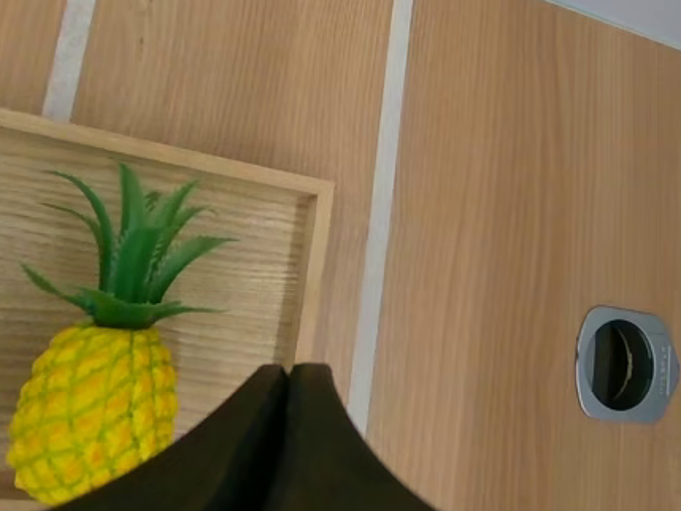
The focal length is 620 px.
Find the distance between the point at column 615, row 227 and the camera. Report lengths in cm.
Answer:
38.6 centimeters
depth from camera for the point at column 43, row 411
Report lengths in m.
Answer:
0.219 meters
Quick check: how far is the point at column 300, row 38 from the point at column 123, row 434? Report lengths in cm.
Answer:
21.3 centimeters
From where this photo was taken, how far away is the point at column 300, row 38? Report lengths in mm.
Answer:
324 millimeters
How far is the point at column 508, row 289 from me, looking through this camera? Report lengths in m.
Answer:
0.356 meters
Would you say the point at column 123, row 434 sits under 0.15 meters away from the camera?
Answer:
Nope
